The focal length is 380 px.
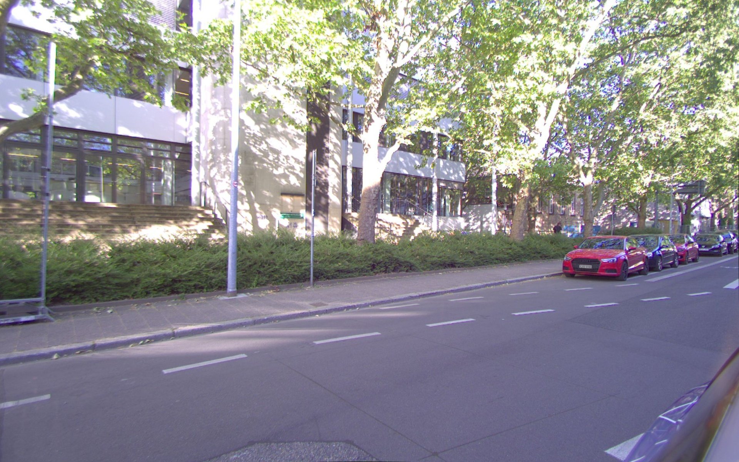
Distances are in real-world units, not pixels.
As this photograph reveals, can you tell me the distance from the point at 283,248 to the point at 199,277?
2462 millimetres

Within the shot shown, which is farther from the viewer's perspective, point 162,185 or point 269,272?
point 162,185

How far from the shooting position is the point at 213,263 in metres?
8.47

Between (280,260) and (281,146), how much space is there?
974 centimetres

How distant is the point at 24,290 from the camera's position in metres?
6.08

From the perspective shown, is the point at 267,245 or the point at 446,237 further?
the point at 446,237

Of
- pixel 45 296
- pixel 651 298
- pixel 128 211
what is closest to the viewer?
pixel 45 296

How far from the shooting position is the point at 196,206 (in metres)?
16.1

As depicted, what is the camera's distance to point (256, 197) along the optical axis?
16960mm

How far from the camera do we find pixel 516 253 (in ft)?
51.8

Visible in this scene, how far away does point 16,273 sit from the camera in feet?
20.8

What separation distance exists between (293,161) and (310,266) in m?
9.67

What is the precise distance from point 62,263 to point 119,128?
13.6m

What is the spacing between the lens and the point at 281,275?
29.7ft

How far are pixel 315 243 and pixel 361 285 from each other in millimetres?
2164

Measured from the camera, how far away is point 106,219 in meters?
13.0

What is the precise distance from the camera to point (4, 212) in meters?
11.6

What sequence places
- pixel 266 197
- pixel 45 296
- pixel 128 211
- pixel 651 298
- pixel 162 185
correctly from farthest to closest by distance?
pixel 162 185 > pixel 266 197 > pixel 128 211 > pixel 651 298 > pixel 45 296

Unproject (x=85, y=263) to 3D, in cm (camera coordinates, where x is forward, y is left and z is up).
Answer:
(692, 505, -64)

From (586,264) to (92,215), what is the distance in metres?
16.5

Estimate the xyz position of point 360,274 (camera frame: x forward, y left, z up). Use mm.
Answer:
(10529, 111, -1270)

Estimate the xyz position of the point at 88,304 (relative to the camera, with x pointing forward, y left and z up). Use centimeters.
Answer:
(656, 474, -129)

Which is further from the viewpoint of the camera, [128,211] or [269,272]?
[128,211]
